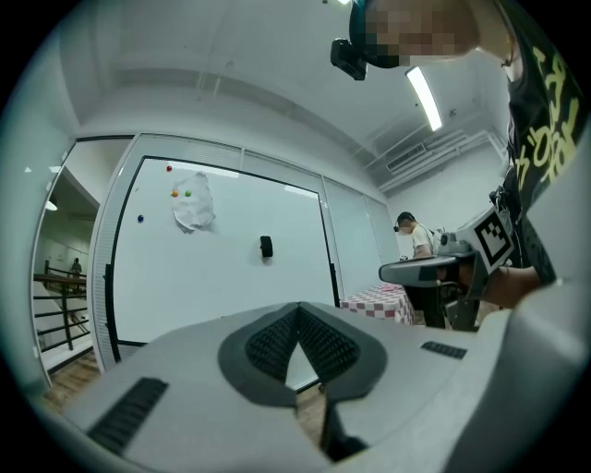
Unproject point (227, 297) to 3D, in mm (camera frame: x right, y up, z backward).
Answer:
(-285, -257, -510)

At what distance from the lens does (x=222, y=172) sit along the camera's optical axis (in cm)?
66.8

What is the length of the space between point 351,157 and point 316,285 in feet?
11.124

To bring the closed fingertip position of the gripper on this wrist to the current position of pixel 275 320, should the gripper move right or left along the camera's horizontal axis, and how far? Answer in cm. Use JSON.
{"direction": "left", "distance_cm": 2.1}

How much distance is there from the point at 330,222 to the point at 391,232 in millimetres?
2132

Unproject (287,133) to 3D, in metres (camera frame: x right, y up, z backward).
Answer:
(-0.151, 1.648, -1.949)

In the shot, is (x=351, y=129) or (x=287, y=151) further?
(x=351, y=129)

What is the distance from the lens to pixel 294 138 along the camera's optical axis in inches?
78.53

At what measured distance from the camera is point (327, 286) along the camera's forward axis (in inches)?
31.87

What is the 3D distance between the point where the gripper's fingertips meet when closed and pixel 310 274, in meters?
0.687

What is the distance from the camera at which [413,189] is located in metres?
2.788

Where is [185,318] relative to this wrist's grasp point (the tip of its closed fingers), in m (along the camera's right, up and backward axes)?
(-0.430, -0.259, -0.286)

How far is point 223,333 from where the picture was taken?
0.061m

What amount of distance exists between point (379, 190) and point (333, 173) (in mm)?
1920

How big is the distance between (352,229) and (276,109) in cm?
251.4

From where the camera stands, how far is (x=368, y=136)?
260.7 centimetres

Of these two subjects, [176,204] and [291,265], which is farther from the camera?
[291,265]

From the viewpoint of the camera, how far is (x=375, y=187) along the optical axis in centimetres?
323.5

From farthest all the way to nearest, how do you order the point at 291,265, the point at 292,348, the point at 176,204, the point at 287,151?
the point at 287,151, the point at 291,265, the point at 176,204, the point at 292,348

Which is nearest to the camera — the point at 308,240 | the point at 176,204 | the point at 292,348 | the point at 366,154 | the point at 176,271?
the point at 292,348

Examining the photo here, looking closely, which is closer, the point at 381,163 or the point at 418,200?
the point at 418,200

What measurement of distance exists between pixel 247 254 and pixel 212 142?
139.6 cm

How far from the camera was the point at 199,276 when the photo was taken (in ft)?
1.562

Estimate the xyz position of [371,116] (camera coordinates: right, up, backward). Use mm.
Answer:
(1544, 2464, -2157)

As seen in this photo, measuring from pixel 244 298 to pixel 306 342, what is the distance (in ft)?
1.791

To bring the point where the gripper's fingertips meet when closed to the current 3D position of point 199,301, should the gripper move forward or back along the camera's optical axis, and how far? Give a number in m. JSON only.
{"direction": "forward", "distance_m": 0.336}

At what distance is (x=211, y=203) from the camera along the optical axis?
540mm
